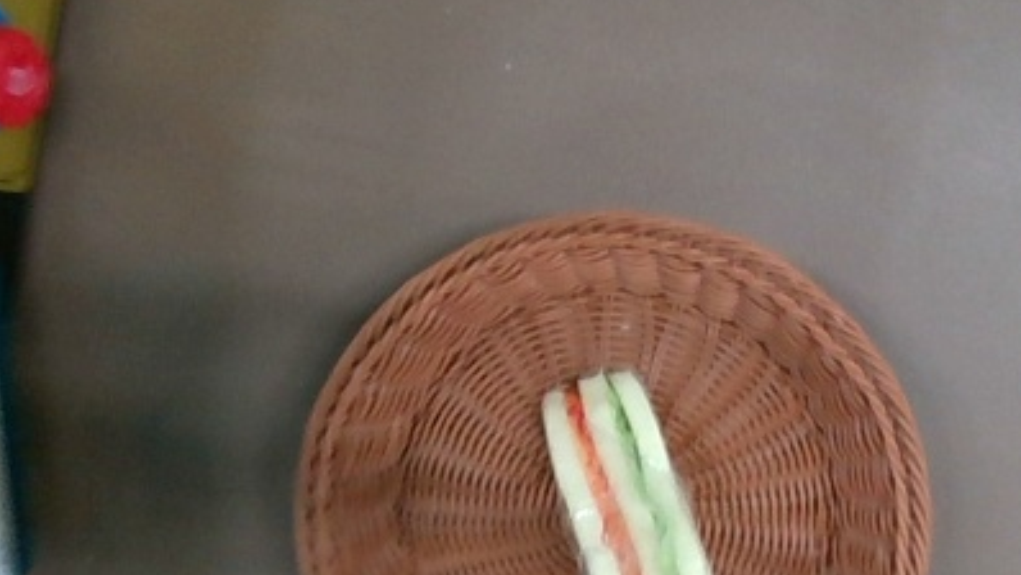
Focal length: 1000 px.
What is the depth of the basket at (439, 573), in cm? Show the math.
Real span ≈ 29.3 cm
Opposite edges: (296, 517), (929, 517)
Span in the image = 929 - 296 = 633 px
Depth = focal length · real span / span in the image = 1000 · 29.3 / 633 = 46.3 cm
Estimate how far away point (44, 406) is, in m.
0.509
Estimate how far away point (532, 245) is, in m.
0.434
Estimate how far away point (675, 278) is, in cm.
46.0
